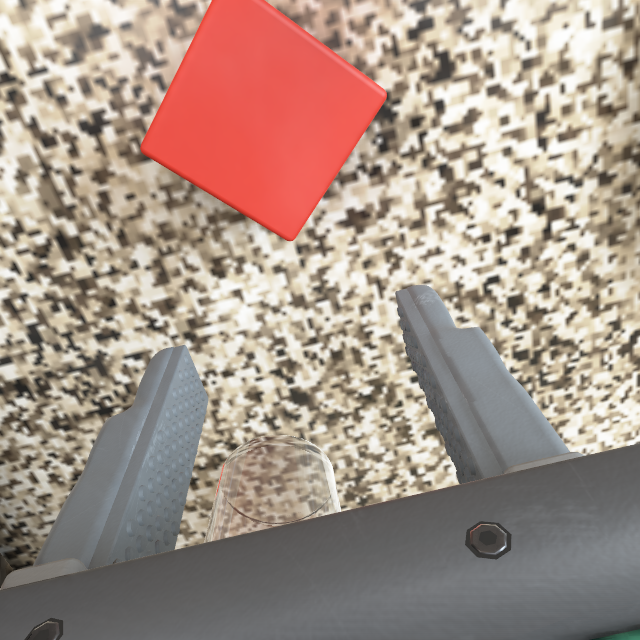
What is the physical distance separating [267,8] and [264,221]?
5.4 cm

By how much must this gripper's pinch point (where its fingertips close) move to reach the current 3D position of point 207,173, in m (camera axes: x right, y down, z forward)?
(-0.025, -0.049, -0.005)

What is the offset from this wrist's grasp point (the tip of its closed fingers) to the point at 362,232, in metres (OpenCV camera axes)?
(0.023, -0.042, 0.057)

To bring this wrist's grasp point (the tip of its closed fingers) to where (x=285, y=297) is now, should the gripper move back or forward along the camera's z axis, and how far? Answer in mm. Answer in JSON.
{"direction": "forward", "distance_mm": 68}

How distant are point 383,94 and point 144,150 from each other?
0.066 metres

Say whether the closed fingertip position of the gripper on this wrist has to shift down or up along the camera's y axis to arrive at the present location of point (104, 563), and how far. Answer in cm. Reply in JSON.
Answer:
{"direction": "down", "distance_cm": 3.1}

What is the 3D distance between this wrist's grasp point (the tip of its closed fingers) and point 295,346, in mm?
78

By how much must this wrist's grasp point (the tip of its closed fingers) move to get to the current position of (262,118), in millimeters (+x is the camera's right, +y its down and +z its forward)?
(-9, -62, -10)

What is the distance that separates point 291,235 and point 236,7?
0.196ft

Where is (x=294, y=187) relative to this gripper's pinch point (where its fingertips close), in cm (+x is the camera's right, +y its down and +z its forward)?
(-0.1, -4.5, -0.2)

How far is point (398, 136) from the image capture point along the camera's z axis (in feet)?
0.637

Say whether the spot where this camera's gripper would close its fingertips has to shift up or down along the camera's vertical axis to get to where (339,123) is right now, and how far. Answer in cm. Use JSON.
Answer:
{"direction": "up", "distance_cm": 6.1}

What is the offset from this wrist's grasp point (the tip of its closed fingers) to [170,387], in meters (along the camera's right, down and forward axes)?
(-0.030, 0.009, -0.022)

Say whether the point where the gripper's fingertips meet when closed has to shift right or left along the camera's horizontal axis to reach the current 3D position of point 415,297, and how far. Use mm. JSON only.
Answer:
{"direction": "right", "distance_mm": 31}

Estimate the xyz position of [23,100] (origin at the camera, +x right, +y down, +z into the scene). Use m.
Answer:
(-0.102, -0.076, 0.182)

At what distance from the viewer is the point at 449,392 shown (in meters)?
0.101

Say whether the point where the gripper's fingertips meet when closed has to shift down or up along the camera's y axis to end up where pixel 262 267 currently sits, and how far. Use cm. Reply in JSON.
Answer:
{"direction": "up", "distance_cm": 2.9}

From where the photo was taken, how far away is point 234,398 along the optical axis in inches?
9.47

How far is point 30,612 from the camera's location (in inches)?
2.47

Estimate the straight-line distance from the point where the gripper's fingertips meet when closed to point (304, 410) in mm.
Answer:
99
